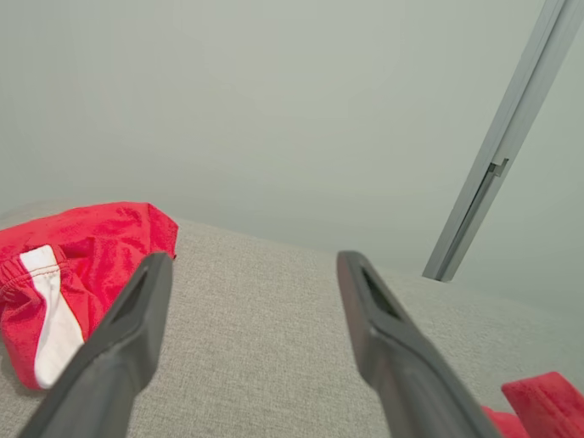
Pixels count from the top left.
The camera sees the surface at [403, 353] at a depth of 2.9in.
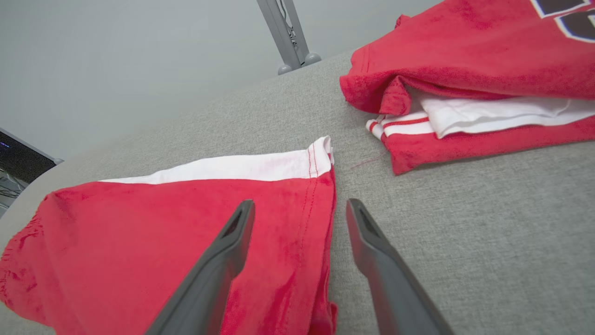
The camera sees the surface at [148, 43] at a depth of 20.5in.
